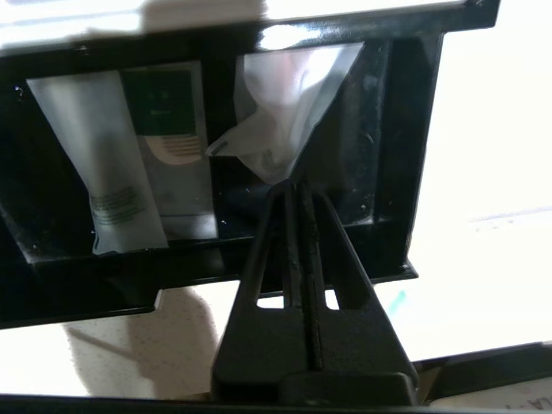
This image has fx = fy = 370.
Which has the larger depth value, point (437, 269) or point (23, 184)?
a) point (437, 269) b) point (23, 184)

a)

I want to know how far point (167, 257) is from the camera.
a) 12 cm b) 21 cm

b)

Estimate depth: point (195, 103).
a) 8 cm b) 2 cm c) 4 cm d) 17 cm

d)

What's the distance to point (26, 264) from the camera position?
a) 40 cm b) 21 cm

b)

